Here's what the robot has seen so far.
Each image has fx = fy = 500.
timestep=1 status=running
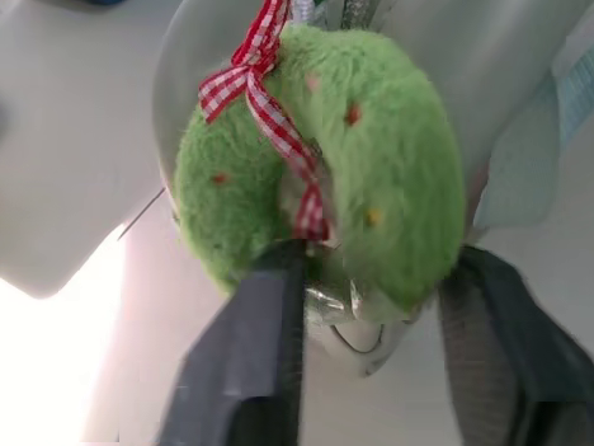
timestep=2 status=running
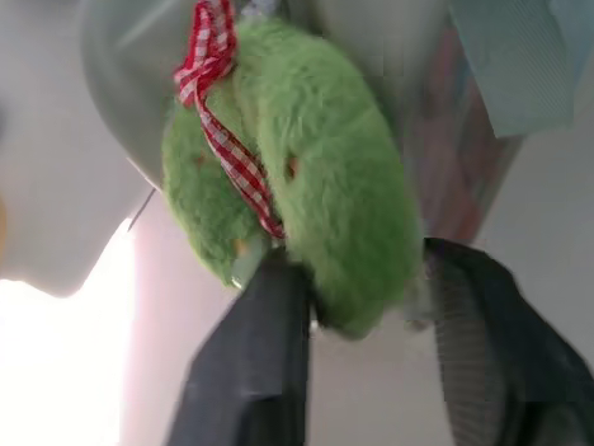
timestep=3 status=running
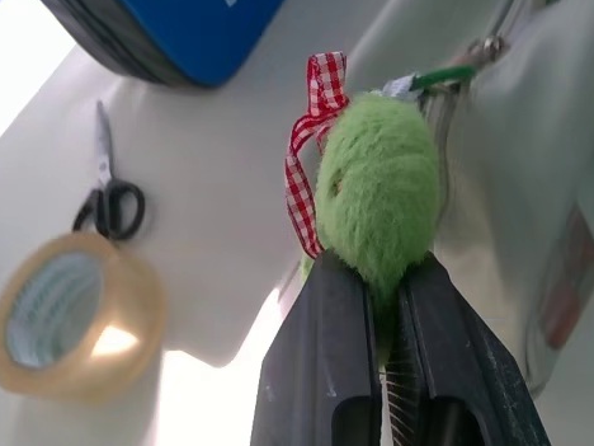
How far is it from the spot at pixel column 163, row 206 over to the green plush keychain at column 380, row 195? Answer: My estimate is 319 millimeters.
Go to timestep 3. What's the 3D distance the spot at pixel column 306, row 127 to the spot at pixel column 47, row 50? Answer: Roughly 546 millimeters in a straight line.
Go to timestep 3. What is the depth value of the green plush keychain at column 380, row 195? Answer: Depth: 75 millimeters.
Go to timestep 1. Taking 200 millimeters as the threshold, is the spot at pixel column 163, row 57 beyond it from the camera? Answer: No
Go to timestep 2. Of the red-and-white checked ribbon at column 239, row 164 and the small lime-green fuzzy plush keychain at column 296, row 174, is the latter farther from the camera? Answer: No
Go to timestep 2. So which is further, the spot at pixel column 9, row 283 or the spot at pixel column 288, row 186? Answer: Looks like the spot at pixel column 9, row 283.
